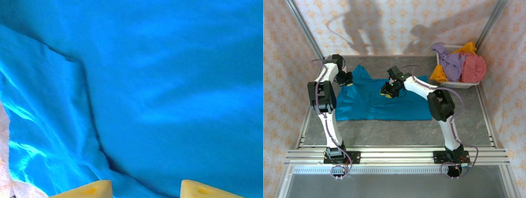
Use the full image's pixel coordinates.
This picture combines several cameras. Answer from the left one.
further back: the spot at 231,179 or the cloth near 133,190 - The cloth near 133,190
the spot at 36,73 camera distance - 211 mm
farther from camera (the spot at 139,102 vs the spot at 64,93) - The spot at 64,93
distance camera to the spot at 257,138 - 102 mm
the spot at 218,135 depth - 116 mm
